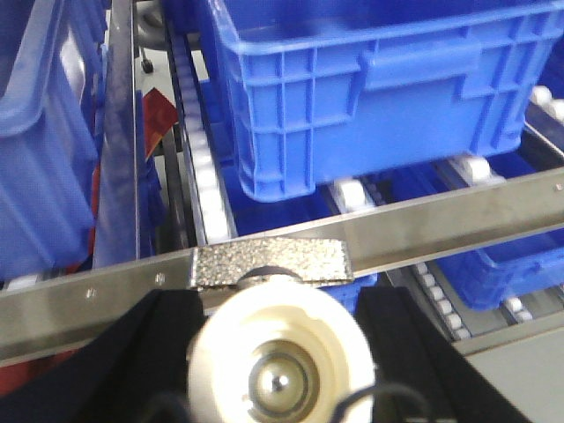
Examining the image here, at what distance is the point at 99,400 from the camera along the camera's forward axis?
7.1 cm

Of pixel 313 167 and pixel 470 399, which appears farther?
pixel 313 167

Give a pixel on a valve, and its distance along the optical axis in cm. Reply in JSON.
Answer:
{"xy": [280, 347], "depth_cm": 9.7}

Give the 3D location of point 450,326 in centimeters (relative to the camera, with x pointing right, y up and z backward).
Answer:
(39.5, -29.8, -97.0)

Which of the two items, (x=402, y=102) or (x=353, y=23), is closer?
(x=402, y=102)

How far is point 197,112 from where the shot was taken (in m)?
0.579

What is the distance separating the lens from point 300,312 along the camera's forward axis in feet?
0.318

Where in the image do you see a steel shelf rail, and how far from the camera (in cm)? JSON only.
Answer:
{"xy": [458, 219], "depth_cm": 46.5}

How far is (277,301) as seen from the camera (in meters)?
0.097

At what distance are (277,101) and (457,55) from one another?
16.0 centimetres

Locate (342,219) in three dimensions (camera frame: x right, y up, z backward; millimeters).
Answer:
(71, -28, -438)

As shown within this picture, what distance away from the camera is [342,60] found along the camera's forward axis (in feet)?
1.129

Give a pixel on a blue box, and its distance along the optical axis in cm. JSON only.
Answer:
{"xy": [371, 79], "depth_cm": 35.7}

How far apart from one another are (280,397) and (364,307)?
28 millimetres

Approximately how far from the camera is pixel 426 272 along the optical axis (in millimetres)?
1047

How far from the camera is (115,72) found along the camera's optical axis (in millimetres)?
573

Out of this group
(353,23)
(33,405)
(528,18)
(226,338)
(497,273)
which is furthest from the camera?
(497,273)

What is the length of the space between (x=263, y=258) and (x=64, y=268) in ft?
1.031

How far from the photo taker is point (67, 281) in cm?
35.9
